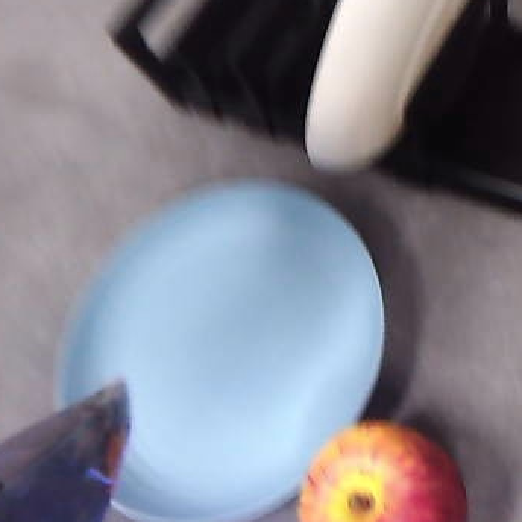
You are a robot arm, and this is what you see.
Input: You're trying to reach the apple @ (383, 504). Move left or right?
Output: Right.
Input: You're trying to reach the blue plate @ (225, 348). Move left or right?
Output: Left.
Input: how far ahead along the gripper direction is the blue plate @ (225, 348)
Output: 244 mm.
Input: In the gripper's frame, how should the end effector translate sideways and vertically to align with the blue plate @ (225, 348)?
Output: Left by 77 mm; down by 117 mm.
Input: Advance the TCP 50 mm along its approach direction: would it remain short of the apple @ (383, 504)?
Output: Yes.
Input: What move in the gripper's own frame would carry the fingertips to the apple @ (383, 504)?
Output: Right by 12 mm; down by 126 mm; forward by 120 mm.
